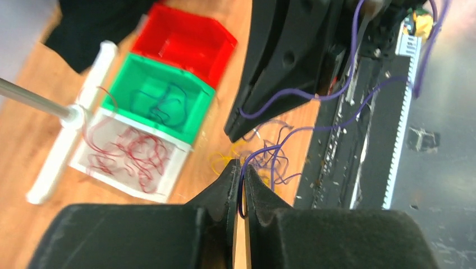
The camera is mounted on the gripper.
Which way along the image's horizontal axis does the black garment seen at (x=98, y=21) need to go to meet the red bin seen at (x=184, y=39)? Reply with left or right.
right
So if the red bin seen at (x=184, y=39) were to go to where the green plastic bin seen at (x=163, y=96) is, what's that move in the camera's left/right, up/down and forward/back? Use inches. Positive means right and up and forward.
[-1.6, -5.4, -1.1]
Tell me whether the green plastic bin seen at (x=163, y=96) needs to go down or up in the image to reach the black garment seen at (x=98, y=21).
up
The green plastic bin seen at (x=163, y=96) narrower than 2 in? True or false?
False
